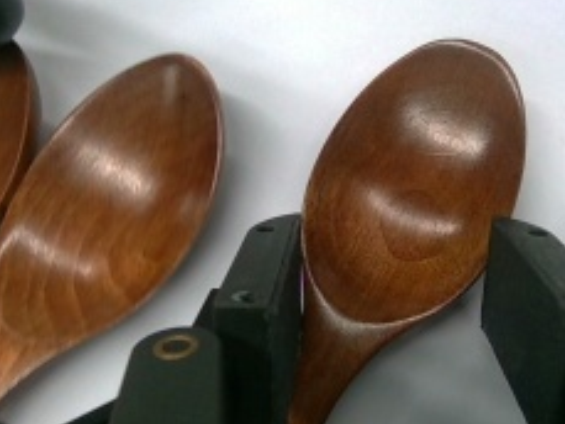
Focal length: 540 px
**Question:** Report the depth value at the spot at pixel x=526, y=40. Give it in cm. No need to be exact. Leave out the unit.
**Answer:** 14

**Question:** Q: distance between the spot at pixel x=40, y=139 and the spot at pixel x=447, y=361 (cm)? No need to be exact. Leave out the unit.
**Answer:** 11

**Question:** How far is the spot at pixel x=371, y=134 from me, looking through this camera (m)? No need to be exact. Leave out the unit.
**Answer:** 0.10

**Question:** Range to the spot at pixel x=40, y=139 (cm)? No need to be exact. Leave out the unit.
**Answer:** 14

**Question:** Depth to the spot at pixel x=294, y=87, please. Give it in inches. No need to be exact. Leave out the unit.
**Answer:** 5

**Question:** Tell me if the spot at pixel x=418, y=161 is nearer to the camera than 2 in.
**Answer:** No

